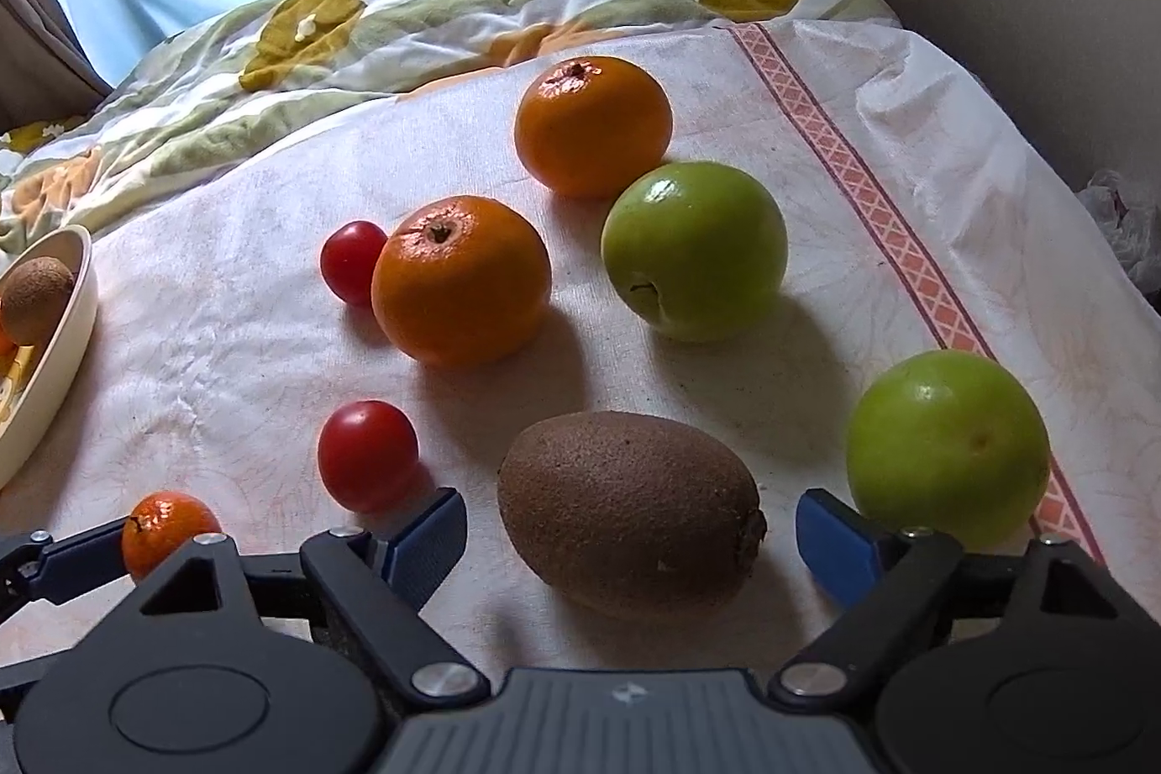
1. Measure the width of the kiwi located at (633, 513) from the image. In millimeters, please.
Just about 57 mm.
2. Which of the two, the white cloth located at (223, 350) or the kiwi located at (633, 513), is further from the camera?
It's the white cloth.
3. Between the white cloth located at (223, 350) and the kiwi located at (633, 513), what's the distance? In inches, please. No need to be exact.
Just about 8 in.
